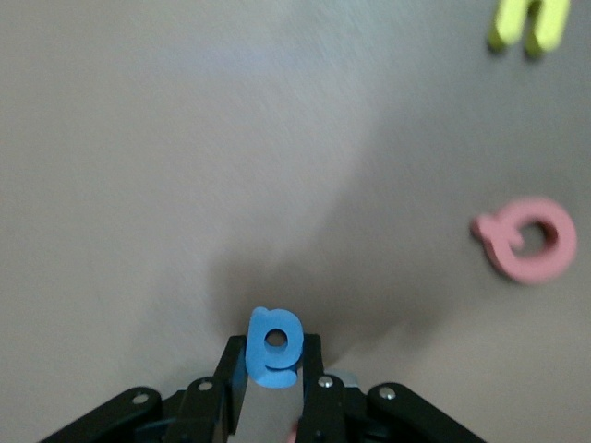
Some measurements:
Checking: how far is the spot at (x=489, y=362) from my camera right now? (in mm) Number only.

155

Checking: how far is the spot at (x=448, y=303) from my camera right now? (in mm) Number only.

153

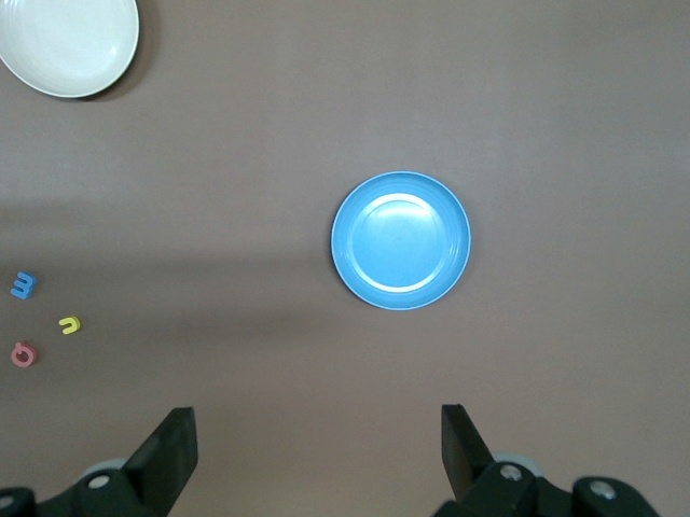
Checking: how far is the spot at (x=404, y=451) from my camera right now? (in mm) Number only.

653

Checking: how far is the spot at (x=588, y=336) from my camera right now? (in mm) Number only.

633

